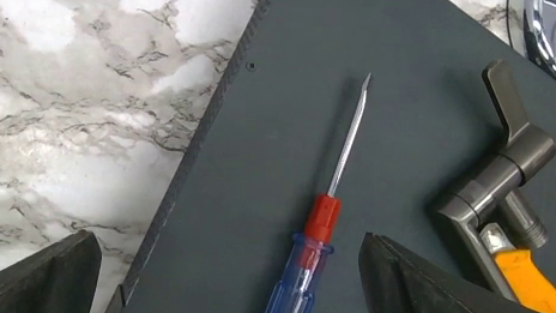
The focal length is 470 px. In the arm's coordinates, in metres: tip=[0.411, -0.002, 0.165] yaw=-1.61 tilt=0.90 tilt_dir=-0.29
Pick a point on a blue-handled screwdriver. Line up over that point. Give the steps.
Blue-handled screwdriver: pixel (300, 294)
Spot straight below the gripper: (177, 219)
Offset right in the picture ≈ 0.063 m
Offset up in the picture ≈ -0.041 m
Picture right, in the arm's axes = (cos(yaw), sin(yaw)) = (cos(-1.61), sin(-1.61)) = (-0.039, -0.999)
Picture up, in the arm's axes = (-sin(yaw), cos(yaw)) = (0.999, -0.039)
Move = offset right × picture right + offset up × picture up = 0.063 × (-0.039, -0.999) + (-0.041) × (0.999, -0.039) = (-0.043, -0.061) m
Target = tip + move = (0.411, -0.002) + (-0.043, -0.061) = (0.368, -0.063) m
Length of the move = √((-0.043)² + (-0.061)²) = 0.075 m
Already lined up (within 0.02 m)? 0.075 ≥ 0.02, so no
